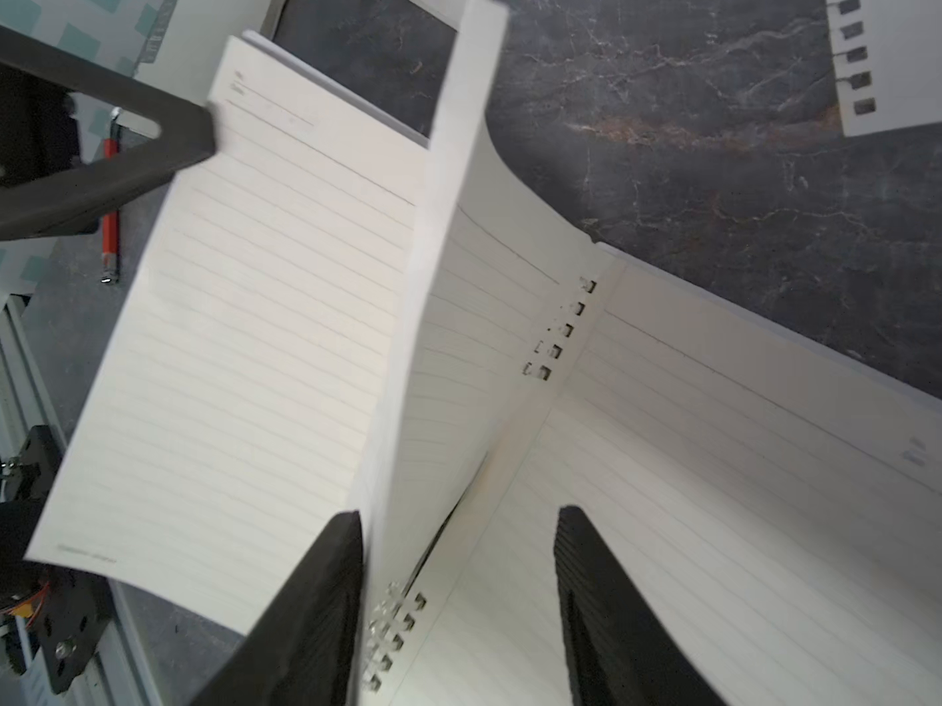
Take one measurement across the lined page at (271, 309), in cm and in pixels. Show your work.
Actual size ≈ 21.0 cm
Endpoints: (160, 595), (351, 106)
Size in the image = √((351 - 160)² + (595 - 106)²) = 525 px
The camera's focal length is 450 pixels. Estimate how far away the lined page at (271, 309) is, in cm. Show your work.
Distance = focal length · actual size / size in the image = 450 · 21.0 / 525 = 18.0 cm
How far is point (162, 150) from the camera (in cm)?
15.9
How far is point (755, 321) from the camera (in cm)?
16.0
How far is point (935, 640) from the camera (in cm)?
12.3
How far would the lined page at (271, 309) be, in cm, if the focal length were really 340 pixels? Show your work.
Distance = focal length · actual size / size in the image = 340 · 21.0 / 525 = 13.6 cm
